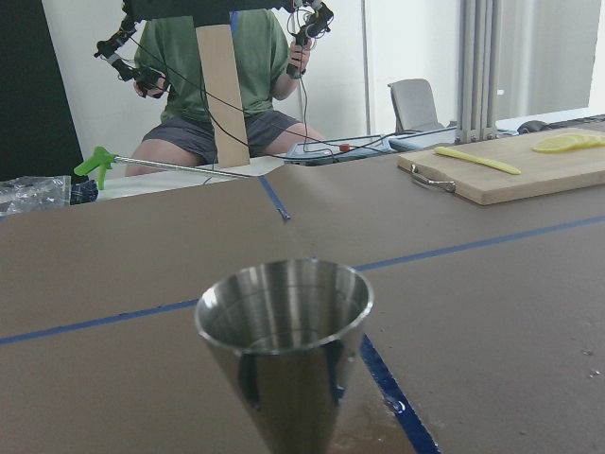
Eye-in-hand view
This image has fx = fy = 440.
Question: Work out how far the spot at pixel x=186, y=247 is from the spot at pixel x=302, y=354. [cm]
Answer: That's roughly 38.1 cm.

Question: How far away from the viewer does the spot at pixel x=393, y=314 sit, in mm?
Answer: The depth is 312 mm.

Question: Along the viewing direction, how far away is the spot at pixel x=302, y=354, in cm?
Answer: About 11.8 cm.

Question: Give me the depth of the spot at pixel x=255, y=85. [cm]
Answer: Approximately 169.6 cm.

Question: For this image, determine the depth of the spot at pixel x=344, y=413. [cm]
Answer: Maybe 23.1 cm.

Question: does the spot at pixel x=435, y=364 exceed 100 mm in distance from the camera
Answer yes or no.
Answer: yes

